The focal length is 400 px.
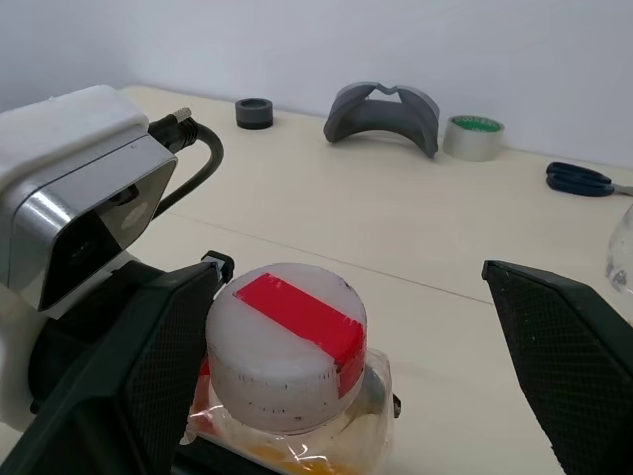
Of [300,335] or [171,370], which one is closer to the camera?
[171,370]

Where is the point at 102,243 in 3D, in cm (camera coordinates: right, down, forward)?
(-5.8, 0.2, 10.5)

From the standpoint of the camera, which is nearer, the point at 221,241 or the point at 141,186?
the point at 141,186

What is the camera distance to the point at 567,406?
7.0cm

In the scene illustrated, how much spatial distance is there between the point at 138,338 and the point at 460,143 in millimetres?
560

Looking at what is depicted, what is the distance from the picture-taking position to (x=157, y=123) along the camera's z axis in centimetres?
11.8

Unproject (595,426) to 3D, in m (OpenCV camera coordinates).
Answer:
(0.045, 0.031, 0.064)

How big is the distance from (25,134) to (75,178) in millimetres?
14

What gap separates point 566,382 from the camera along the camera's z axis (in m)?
0.07

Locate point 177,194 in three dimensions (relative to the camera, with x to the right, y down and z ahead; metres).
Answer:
(-0.066, -0.020, 0.184)

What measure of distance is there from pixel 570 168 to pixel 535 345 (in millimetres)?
552

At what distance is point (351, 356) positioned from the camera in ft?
0.29

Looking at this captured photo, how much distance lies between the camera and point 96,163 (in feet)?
0.30

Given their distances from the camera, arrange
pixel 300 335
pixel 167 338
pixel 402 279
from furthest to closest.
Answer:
pixel 402 279, pixel 300 335, pixel 167 338

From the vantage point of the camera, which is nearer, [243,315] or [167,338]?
[167,338]

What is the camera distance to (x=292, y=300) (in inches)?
3.85

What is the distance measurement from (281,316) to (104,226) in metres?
0.05

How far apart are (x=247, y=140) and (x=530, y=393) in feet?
1.84

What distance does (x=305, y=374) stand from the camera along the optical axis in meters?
0.09

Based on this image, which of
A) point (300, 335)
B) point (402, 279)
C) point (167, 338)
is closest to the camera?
point (167, 338)

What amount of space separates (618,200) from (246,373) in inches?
22.90

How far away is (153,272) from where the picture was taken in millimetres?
139

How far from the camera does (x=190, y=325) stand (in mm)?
78
